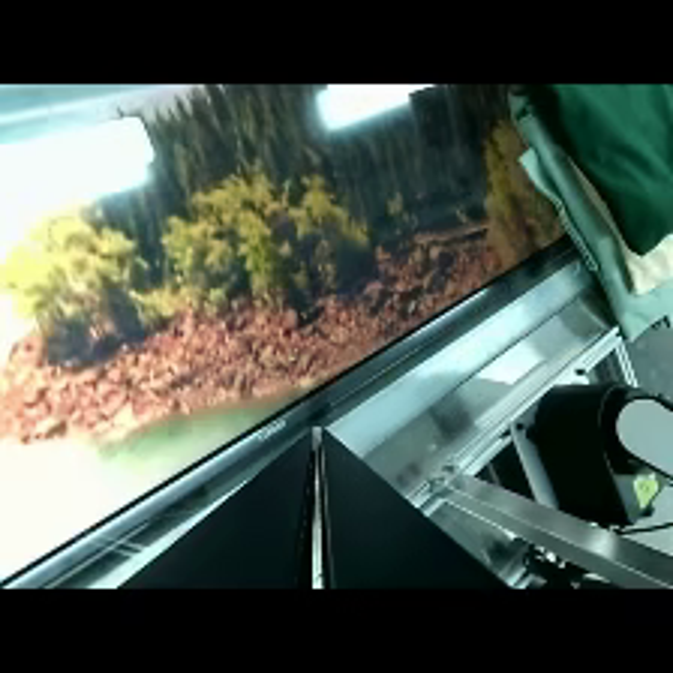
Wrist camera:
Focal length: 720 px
Input: What is the distance between the camera and the spot at (265, 416)?
1) 0.262m 2) 0.121m 3) 0.569m
Output: 3
Input: Relative to the camera, is the spot at (620, 184) nearer than the spot at (82, 437)?
1) No 2) Yes
Output: 1
Input: quick q: the spot at (271, 277) farther from cam than the spot at (19, 196)?
1) No 2) Yes
Output: 2
